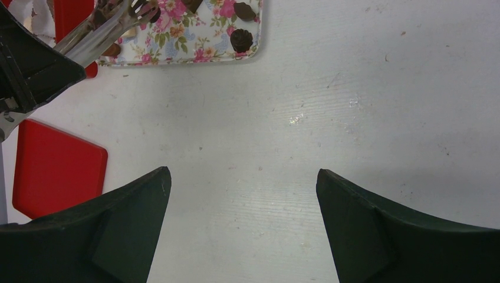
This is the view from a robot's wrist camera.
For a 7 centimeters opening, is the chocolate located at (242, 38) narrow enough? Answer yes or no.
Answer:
Yes
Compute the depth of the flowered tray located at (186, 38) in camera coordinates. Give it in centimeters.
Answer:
Around 36.6 centimeters
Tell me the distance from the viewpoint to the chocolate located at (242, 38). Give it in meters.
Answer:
Around 0.323 meters
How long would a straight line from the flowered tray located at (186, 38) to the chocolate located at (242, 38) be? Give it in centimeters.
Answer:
Around 9.2 centimeters
